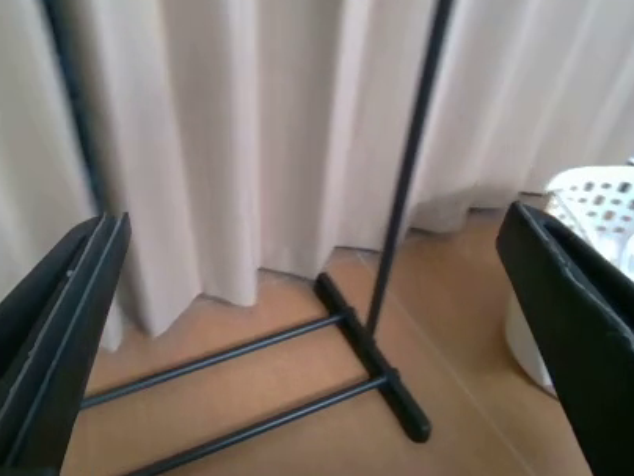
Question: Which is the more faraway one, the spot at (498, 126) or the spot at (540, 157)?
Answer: The spot at (540, 157)

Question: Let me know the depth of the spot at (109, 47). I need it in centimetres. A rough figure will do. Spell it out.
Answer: Sixty-two centimetres

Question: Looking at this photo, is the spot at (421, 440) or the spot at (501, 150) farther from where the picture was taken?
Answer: The spot at (501, 150)

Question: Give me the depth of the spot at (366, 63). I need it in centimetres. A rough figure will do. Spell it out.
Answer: Ninety-three centimetres

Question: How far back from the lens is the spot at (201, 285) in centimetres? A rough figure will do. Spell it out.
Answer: One hundred five centimetres

